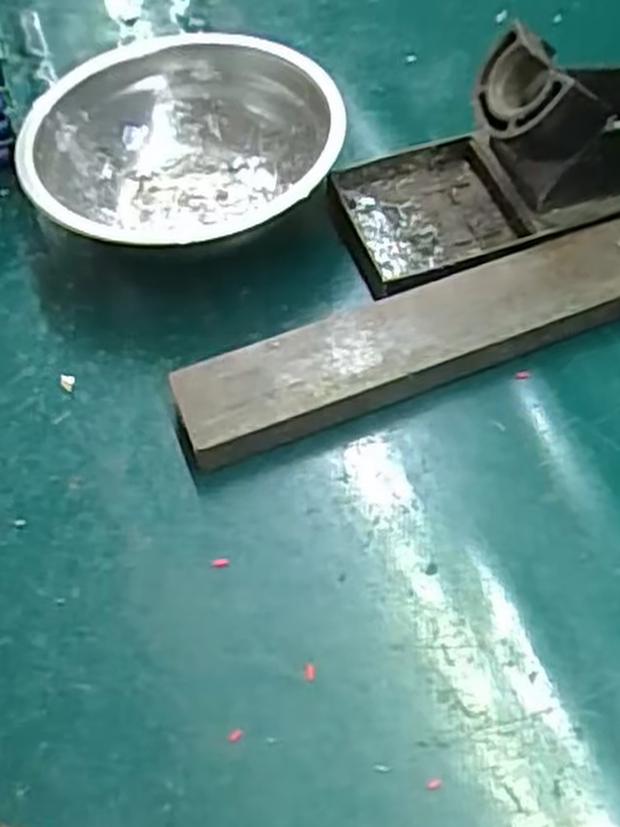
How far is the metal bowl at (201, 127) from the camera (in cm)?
36.6
